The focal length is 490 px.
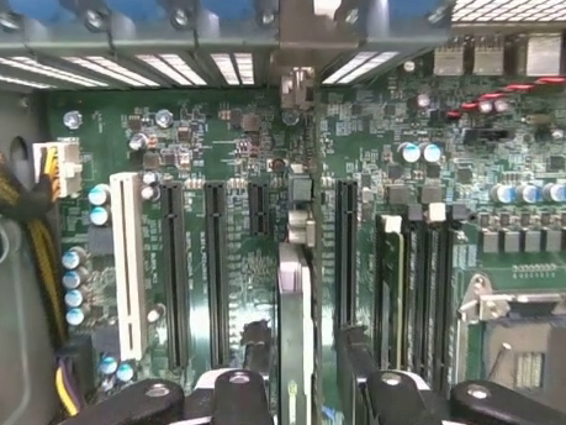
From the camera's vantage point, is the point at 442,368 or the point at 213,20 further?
the point at 442,368

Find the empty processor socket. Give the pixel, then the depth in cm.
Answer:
(527, 347), 24.6 cm

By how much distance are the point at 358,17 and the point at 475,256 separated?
160 millimetres

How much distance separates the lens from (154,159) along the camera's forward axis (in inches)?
8.81

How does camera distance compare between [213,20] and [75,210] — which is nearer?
[213,20]

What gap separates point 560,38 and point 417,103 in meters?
0.062

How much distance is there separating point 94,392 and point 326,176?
0.492 ft

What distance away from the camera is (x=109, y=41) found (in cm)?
11.4

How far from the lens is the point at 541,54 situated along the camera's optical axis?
7.79 inches

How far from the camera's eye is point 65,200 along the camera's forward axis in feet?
0.738

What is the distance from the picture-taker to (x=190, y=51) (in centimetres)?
12.3

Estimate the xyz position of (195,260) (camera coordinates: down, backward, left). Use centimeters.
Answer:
(2.3, -23.2, 4.2)

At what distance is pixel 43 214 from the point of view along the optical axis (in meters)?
0.176

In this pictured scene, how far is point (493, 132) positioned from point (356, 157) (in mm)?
63

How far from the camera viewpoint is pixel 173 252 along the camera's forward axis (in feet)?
0.753

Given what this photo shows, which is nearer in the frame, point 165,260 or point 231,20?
point 231,20

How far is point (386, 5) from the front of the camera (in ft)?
0.375

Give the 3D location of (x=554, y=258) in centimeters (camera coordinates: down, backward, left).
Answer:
(2.3, -24.1, -13.4)

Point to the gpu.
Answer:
(297, 352)
